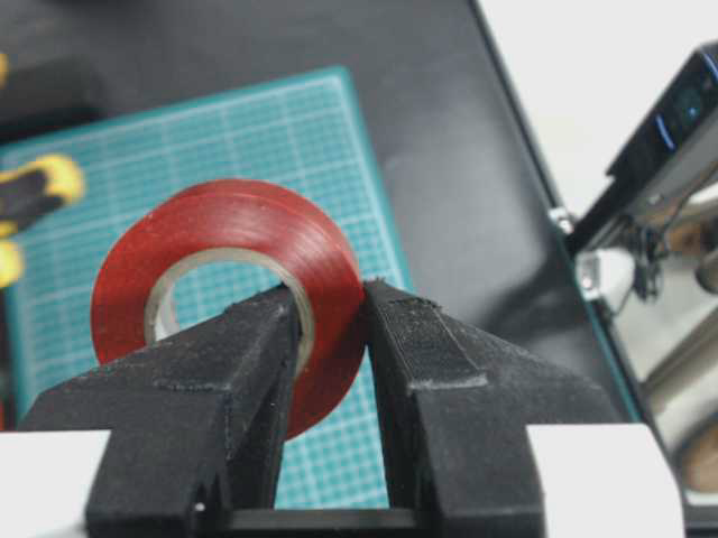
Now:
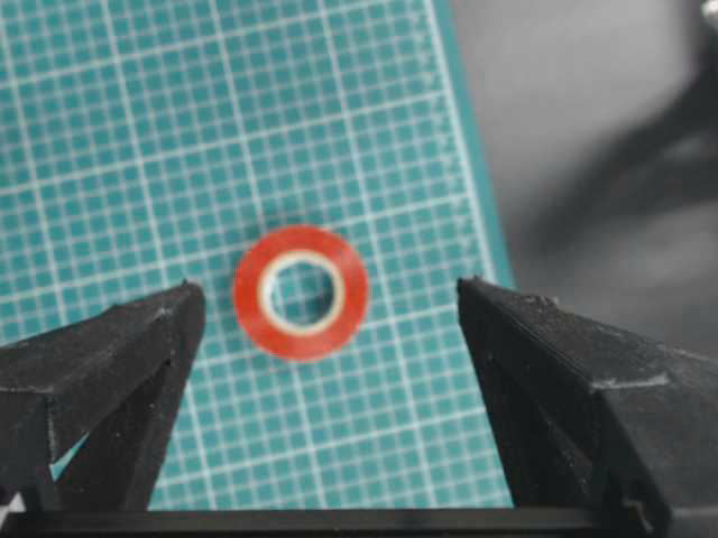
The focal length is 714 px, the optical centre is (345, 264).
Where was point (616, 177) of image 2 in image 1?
[513, 316]
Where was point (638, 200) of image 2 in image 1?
[530, 330]
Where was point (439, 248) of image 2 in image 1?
hidden
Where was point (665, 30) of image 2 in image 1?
[536, 224]
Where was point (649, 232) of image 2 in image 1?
[538, 351]
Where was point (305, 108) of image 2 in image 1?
hidden
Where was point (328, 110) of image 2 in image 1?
hidden
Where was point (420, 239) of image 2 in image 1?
hidden
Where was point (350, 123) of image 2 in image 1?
hidden
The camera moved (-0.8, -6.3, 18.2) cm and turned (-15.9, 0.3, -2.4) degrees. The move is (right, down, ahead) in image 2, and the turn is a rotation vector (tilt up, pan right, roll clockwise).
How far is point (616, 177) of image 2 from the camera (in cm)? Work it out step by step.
In image 1: (513, 316)
Lens distortion: small
Corrected for the turn = (513, 316) rotated by (15.9, -0.3, 2.4) degrees = (514, 123)
Disparity in x = 514 − 616 = -102 px
Pixels from centre = 514 − 345 = 169 px
Depth = (focal length × move right − pixels from centre × move ahead) ÷ disparity = (714 × (-0.8) − 169 × 18.2) ÷ (-102) = (-571.2 − 3075.8) ÷ (-102) = -3647 ÷ (-102) = 35.8 cm
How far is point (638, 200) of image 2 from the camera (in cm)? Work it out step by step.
In image 1: (530, 330)
Lens distortion: small
Corrected for the turn = (530, 330) rotated by (15.9, -0.3, 2.4) degrees = (529, 138)
Disparity in x = 529 − 638 = -109 px
Pixels from centre = 529 − 345 = 184 px
Depth = (focal length × move right − pixels from centre × move ahead) ÷ disparity = (714 × (-0.8) − 184 × 18.2) ÷ (-109) = (-571.2 − 3348.8) ÷ (-109) = -3920 ÷ (-109) = 36.0 cm
